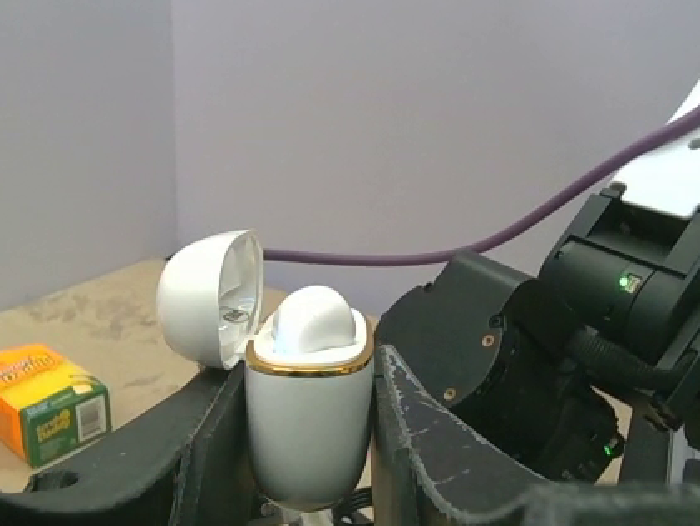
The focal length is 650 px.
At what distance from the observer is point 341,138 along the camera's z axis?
856mm

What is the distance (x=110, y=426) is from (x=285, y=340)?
1.684 ft

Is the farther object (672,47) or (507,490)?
(672,47)

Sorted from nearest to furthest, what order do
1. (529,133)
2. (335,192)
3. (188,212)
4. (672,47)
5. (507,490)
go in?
(507,490), (672,47), (529,133), (335,192), (188,212)

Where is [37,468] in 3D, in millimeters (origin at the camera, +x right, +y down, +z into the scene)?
(-249, 163, 512)

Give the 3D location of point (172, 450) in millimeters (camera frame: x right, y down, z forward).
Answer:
(-23, 24, 83)

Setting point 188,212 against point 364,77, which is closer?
point 364,77

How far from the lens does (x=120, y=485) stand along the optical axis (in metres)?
0.073

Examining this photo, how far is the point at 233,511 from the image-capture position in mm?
103

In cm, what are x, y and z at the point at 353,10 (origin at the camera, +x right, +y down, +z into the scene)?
(0.4, -31.3, 80.1)

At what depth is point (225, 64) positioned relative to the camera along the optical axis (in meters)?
0.912

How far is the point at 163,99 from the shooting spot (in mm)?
954

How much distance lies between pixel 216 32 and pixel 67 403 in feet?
1.913

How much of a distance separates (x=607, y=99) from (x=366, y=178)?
0.309 m

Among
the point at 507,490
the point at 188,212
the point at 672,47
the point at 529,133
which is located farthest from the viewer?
the point at 188,212

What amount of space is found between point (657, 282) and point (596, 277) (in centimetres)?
2.6

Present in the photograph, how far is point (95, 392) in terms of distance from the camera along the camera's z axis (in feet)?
1.778

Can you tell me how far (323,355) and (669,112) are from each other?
67.3 centimetres

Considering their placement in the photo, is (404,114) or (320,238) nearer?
(404,114)

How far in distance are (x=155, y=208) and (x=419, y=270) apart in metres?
0.421

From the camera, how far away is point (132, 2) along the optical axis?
2.848 feet

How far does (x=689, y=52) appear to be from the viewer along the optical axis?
0.642 meters

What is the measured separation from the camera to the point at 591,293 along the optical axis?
27.6 cm
